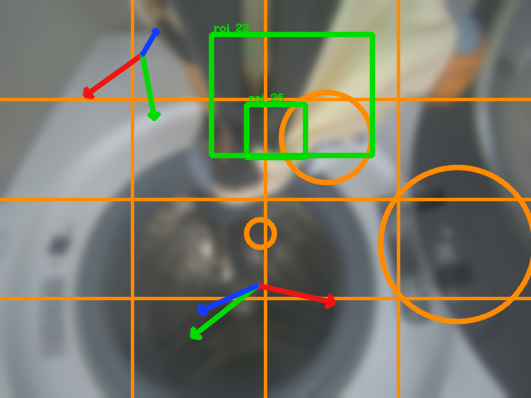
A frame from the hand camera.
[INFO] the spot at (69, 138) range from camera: 36.6 cm.
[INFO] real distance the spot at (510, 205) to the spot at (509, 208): 0.2 cm.
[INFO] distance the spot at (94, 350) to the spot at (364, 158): 38.4 cm.
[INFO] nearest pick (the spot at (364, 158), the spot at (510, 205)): The spot at (510, 205).
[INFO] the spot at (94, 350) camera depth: 25.0 cm.
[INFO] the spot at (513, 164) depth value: 19.8 cm.
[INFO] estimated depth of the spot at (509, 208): 19.7 cm.
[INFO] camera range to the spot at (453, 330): 25.2 cm.
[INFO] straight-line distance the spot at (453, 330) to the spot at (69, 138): 51.5 cm.
